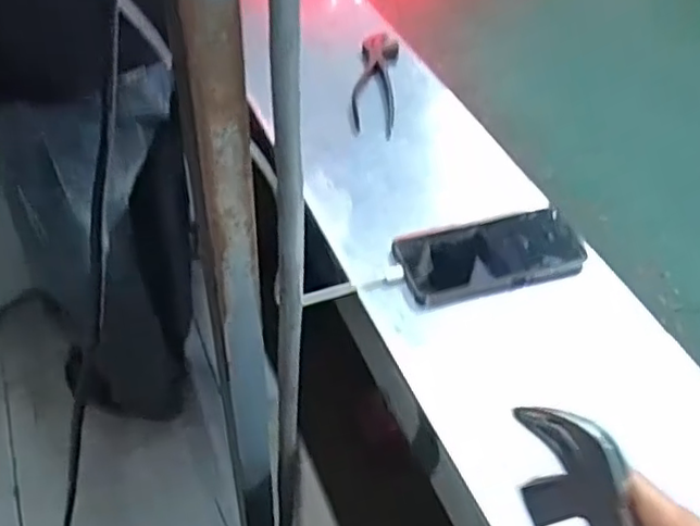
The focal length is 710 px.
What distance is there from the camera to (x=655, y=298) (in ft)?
2.219

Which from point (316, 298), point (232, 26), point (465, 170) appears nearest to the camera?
point (232, 26)

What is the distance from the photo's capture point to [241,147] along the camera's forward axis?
0.375 meters

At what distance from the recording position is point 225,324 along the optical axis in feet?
1.561

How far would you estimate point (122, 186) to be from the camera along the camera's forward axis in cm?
91.3

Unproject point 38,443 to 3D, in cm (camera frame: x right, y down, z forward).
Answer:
(-60.1, 34.9, 137.2)

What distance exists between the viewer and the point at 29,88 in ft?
2.539

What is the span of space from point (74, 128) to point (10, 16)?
13.4 centimetres

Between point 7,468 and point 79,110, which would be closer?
point 79,110

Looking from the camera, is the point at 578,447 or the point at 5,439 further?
the point at 5,439

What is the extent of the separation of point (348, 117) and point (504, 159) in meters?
0.186

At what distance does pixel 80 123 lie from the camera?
81.0cm

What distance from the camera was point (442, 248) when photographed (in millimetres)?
670

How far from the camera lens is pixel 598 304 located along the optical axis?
638 millimetres

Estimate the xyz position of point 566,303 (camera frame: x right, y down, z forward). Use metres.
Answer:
(0.196, 0.037, 0.643)

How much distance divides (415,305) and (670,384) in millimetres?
219

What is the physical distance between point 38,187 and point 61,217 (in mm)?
53

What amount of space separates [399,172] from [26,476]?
986mm

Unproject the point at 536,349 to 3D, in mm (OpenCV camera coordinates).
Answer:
(163, 75, 621)

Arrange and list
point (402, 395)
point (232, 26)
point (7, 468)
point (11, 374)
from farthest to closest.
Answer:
point (11, 374) > point (7, 468) > point (402, 395) > point (232, 26)

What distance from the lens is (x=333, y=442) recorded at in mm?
1080

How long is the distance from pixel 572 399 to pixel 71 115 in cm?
61.2
